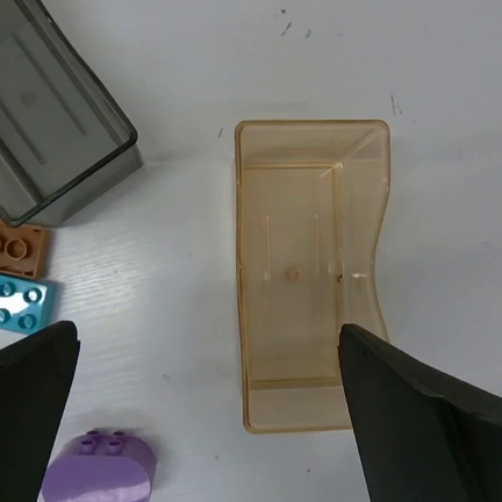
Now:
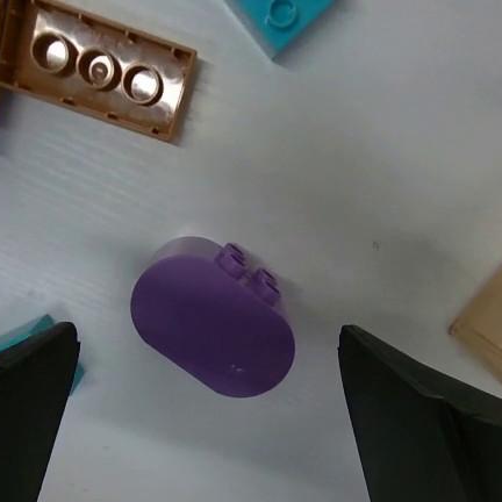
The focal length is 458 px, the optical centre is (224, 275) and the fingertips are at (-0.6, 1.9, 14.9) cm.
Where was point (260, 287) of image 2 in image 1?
[108, 448]
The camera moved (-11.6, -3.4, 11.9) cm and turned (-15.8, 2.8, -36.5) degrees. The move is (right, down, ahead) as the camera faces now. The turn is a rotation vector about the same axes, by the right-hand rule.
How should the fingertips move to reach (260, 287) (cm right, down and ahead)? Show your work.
Same point in image 1: (108, 448)
Lens distortion: small
With the camera's turn undone = (108, 448) rotated by (15.8, -2.8, 36.5) degrees = (50, 219)
Disparity in x = 50 − 260 = -210 px
Pixels from centre = 50 − 224 = -174 px
Depth = (focal length × move right − pixels from centre × move ahead) / disparity = (458 × (-11.6) − (-174) × 11.9) / (-210) = (-5312.8 − (-2070.6)) / (-210) = -3242.2 / (-210) = 15.4 cm
Right of the camera = (x − centre x) × depth / focal length = (260 − 224) × 15.4 / 458 = 1.2 cm
Down from the camera = (y − centre y) × depth / focal length = (287 − 275) × 15.4 / 458 = 0.4 cm
From the fingertips = (right, down, depth) − fingertips = (1.2, 0.4, 15.4) − (-0.6, 1.9, 14.9) = (1.8, -1.5, 0.5) cm
Would the fingertips close on that exact spot? maybe
